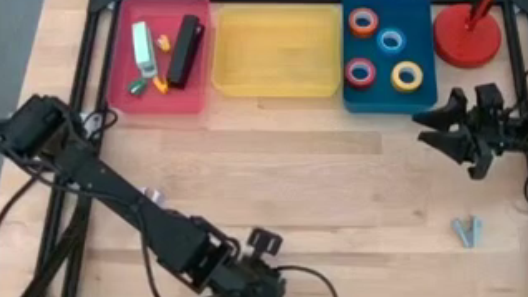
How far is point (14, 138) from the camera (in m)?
0.653
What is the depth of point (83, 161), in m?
0.643
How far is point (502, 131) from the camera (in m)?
0.852
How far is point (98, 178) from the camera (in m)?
0.652
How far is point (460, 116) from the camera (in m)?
0.899
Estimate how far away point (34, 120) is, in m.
0.663
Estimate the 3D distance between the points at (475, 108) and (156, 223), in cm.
53.3
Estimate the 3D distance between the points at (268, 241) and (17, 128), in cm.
40.5
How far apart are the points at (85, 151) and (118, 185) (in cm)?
5.9
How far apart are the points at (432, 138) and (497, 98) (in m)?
0.118
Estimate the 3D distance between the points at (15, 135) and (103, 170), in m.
0.117
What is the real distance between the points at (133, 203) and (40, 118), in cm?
15.8
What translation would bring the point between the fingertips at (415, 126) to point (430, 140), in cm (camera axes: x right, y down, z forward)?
1.9, 1.9, -2.3
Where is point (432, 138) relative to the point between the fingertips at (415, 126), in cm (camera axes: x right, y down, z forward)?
2.1, 1.6, -2.6
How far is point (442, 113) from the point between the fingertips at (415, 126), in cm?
5.5
